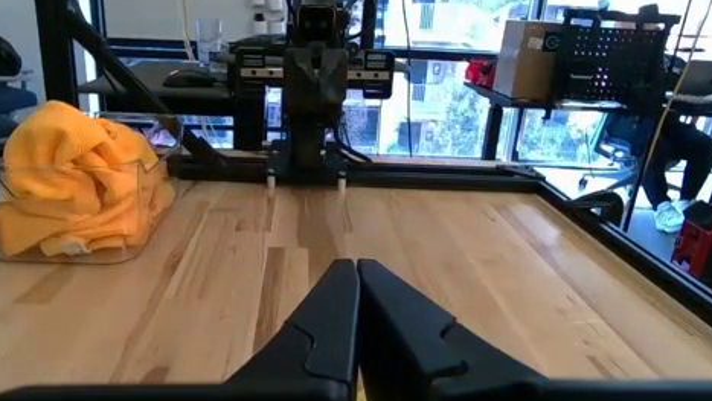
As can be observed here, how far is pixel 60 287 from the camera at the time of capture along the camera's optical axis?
0.43m

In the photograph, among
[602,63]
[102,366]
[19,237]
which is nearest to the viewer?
[102,366]

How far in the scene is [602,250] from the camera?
61.8 centimetres

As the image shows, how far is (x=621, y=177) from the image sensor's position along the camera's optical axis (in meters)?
2.87

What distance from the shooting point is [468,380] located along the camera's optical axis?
59 mm

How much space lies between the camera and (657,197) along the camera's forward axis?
296.7cm

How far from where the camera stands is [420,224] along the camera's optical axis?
2.139 ft

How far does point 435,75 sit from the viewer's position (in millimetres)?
3160

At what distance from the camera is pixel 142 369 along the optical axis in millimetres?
346

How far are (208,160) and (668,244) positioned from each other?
9.024ft

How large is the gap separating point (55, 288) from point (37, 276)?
3.4 centimetres

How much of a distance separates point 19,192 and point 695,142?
10.465 feet

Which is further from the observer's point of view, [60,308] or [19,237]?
[19,237]

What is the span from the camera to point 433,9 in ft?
10.14

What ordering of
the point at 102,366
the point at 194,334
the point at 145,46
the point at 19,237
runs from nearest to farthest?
the point at 102,366 → the point at 194,334 → the point at 19,237 → the point at 145,46

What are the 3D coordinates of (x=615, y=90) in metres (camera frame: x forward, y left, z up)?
(2.494, -1.249, 0.533)

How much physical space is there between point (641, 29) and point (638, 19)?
0.05 m

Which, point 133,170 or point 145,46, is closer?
point 133,170

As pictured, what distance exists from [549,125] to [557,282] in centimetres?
282.1

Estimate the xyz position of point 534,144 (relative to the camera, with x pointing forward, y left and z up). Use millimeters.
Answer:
(3161, -1096, 350)

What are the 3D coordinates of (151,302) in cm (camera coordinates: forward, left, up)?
(42.5, 18.2, -9.1)

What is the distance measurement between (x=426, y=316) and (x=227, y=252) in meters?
0.48

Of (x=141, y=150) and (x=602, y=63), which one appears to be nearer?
(x=141, y=150)
